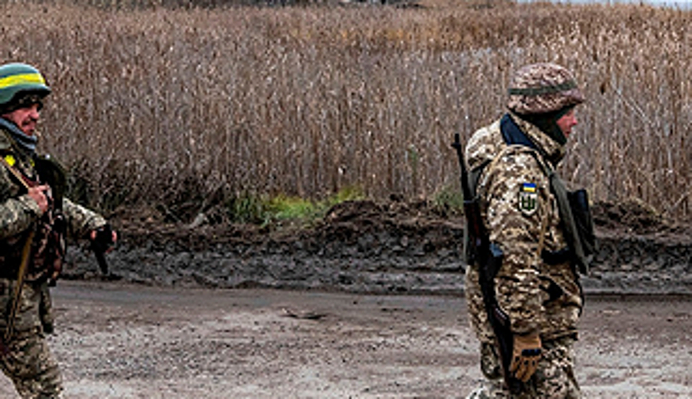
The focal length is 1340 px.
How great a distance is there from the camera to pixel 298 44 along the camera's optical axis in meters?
19.8

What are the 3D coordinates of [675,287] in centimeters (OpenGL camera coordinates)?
(258, -69, -1057)

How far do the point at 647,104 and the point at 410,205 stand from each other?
263 cm

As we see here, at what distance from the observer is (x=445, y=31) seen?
29978mm

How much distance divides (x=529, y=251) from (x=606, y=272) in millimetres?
5856

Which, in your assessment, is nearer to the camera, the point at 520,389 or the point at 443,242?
the point at 520,389

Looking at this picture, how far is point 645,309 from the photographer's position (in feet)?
32.9

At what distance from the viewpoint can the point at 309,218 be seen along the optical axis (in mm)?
12549

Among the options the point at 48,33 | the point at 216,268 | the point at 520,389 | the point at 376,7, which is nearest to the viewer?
the point at 520,389

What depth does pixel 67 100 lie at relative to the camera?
46.7ft

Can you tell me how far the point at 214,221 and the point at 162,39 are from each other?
5639 mm

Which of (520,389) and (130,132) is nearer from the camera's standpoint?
(520,389)

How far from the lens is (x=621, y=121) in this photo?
13155 mm

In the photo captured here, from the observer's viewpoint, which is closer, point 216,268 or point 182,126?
point 216,268

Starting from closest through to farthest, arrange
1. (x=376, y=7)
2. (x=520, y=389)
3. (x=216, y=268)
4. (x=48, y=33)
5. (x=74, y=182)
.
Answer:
1. (x=520, y=389)
2. (x=216, y=268)
3. (x=74, y=182)
4. (x=48, y=33)
5. (x=376, y=7)

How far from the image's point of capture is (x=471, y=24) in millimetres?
32503

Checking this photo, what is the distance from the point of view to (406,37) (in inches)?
1042

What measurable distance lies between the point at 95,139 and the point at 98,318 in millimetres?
4118

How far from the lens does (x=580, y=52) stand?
16009mm

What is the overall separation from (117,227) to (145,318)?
8.79ft

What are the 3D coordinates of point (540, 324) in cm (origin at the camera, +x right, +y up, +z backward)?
(76, -49, -530)

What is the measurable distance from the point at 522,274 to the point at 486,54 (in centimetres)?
1112

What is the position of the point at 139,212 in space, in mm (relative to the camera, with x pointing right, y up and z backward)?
(-2005, -125, -12905)
